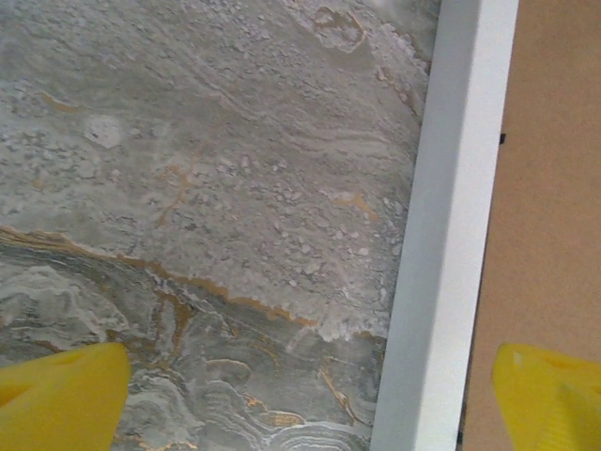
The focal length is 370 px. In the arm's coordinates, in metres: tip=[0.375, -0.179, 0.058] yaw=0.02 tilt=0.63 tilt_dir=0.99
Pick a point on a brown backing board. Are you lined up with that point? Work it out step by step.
Brown backing board: at (541, 279)
Where the gripper would land if lowered vertically: (266, 331)
Offset right in the image ≈ 0.143 m
Offset up in the image ≈ 0.014 m
Image right, in the arm's axes = (cos(yaw), sin(yaw)) = (cos(0.02), sin(0.02)) = (1.000, 0.020)
Image up, in the arm's axes = (-sin(yaw), cos(yaw)) = (-0.020, 1.000)
Move = offset right * image right + offset up * image up = 0.143 * (1.000, 0.020) + 0.014 * (-0.020, 1.000) = (0.143, 0.017) m
Goal = tip + move = (0.375, -0.179) + (0.143, 0.017) = (0.518, -0.162) m
Length of the move = sqrt(0.143^2 + 0.017^2) = 0.144 m
Lined up (within 0.02 m)? 0.144 >= 0.02, so no
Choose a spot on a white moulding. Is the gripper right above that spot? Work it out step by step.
White moulding: at (420, 398)
Where the gripper would land if lowered vertically: (266, 331)
Offset right in the image ≈ 0.053 m
Offset up in the image ≈ -0.024 m
Image right, in the arm's axes = (cos(yaw), sin(yaw)) = (cos(0.02), sin(0.02)) = (1.000, 0.020)
Image up, in the arm's axes = (-sin(yaw), cos(yaw)) = (-0.020, 1.000)
Move = offset right * image right + offset up * image up = 0.053 * (1.000, 0.020) + (-0.024) * (-0.020, 1.000) = (0.053, -0.023) m
Goal = tip + move = (0.375, -0.179) + (0.053, -0.023) = (0.428, -0.202) m
Length of the move = sqrt(0.053^2 + (-0.023)^2) = 0.058 m
Lined up (within 0.02 m)? 0.058 >= 0.02, so no
